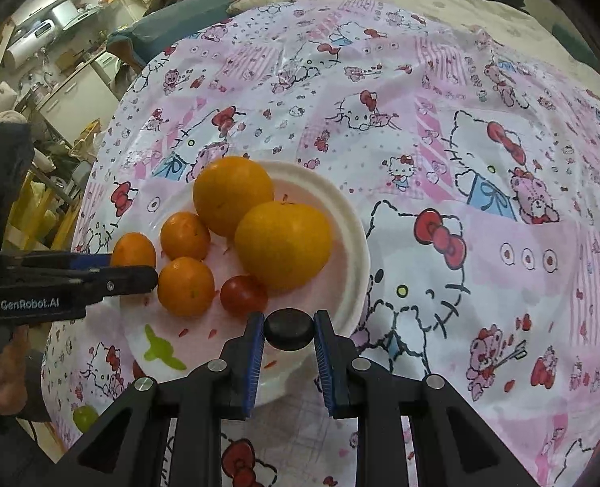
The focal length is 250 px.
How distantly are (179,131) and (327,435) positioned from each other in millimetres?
364

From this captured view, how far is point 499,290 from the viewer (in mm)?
124

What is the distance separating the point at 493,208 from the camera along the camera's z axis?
0.150m

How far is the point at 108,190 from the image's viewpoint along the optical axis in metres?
0.240

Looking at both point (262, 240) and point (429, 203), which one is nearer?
point (262, 240)

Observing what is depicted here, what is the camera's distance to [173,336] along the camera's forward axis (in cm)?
16.4

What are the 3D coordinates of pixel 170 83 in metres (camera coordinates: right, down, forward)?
(-0.226, -0.291, 0.331)

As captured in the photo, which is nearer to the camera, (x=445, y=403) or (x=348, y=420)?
(x=445, y=403)

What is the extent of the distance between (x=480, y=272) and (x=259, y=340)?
0.469 ft

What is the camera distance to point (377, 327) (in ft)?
0.447

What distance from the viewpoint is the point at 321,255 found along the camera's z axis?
0.145m

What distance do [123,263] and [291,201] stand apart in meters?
0.137

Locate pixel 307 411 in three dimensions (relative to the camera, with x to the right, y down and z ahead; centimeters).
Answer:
(0.5, 9.9, 12.2)

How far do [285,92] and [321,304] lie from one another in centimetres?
25.5

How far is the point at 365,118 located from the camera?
0.225 metres

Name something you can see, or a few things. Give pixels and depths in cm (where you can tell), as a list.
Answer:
- green grape (84, 417)
- small dark round fruit (288, 332): 10.8 cm

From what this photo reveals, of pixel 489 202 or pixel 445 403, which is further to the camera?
pixel 489 202

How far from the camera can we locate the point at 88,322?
7.17 inches
